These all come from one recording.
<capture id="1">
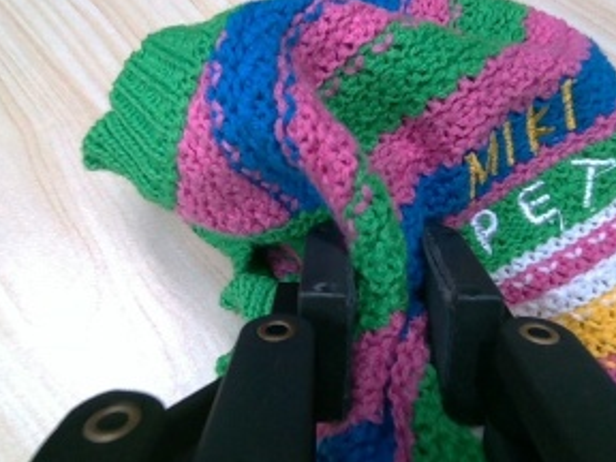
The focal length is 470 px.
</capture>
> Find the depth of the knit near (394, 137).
approximately 9.2cm
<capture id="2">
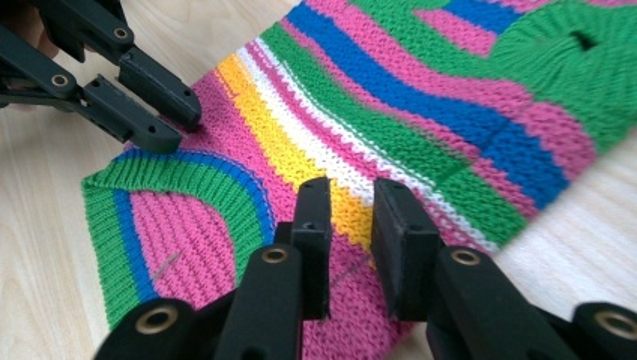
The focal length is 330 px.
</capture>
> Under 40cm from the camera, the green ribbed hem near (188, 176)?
yep
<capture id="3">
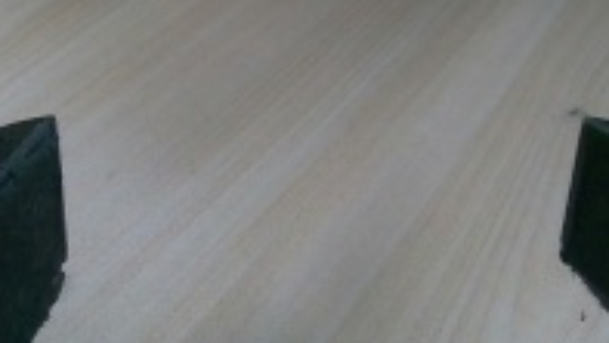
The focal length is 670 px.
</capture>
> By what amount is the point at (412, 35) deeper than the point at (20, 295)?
approximately 13.8cm
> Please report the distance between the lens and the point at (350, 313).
approximately 15.9cm
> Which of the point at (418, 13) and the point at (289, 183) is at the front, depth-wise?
the point at (289, 183)
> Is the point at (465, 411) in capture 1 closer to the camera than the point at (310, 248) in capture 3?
yep
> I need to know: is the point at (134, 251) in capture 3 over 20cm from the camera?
nope
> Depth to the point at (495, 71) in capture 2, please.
approximately 12.5cm
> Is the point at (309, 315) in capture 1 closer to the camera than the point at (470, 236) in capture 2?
yep
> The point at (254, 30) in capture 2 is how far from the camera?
approximately 20.5cm
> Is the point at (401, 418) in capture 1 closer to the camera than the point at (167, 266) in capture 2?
yep
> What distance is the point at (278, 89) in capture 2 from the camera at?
approximately 16.3cm
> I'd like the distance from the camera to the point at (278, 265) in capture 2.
approximately 6.5cm
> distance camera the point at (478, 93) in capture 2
approximately 12.1cm
